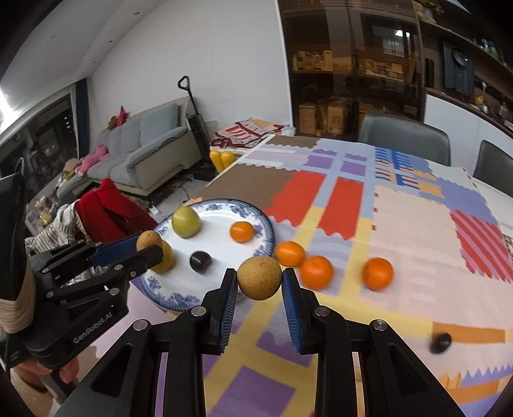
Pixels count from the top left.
Compared with the dark round fruit at <200, 259>, does the brown fruit at <259, 275> need the focus ring turned more toward minimum focus?
A: no B: yes
=> B: yes
A laser rangefinder at the camera fires one pulse that strikes both the dark round fruit at <200, 259> and the brown fruit at <259, 275>. Does the reflection off the dark round fruit at <200, 259> come back later?
A: yes B: no
=> A: yes
If I push the blue-and-white plate at <179, 290> from its right side, will it move toward the centre or away from the centre of the photo?
A: toward the centre B: away from the centre
=> B: away from the centre
Hit the blue-and-white plate at <179, 290> sideways toward the farthest side edge of the frame. Which way is that, right or left?
A: left B: right
=> B: right
